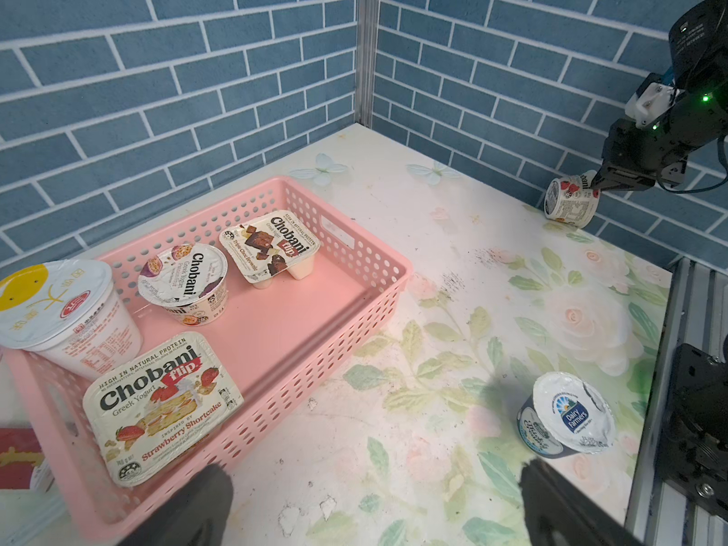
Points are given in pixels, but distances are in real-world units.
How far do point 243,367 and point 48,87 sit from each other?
1.258ft

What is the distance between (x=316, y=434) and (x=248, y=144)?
51.9 centimetres

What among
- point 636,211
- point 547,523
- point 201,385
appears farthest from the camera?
point 636,211

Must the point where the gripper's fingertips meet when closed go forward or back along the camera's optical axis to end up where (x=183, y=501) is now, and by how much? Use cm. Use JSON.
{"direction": "back", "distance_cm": 1.9}

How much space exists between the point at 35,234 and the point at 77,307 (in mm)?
265

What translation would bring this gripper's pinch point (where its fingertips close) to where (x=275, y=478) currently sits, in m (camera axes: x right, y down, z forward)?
(-0.087, 0.128, 0.191)

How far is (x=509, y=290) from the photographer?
17.77 inches

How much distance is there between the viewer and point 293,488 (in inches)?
10.98

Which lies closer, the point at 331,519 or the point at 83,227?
the point at 331,519

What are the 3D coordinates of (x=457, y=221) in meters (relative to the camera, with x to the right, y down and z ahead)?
(0.170, -0.084, 0.554)

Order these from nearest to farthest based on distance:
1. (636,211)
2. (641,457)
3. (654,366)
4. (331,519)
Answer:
1. (331,519)
2. (641,457)
3. (654,366)
4. (636,211)

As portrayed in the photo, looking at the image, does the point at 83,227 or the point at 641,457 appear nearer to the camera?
the point at 641,457

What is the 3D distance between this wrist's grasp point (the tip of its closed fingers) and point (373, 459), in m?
0.239

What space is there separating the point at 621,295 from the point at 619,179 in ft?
0.546

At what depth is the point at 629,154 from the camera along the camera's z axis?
1.364ft

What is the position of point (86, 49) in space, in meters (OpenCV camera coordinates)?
(-0.330, -0.249, 0.393)

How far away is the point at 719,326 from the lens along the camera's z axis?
0.439 m

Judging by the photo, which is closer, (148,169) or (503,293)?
(503,293)

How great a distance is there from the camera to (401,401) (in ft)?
1.103

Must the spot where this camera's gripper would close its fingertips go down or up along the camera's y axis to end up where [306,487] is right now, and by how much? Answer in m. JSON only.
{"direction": "down", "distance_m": 0.134}

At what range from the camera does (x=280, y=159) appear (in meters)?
0.643

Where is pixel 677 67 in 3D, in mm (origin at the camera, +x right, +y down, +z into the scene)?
(361, -221, 355)

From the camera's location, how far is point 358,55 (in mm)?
714

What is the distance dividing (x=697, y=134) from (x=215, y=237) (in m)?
0.594

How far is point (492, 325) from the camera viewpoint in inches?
16.10

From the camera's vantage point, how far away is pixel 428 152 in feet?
2.460

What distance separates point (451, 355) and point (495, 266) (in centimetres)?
18.1
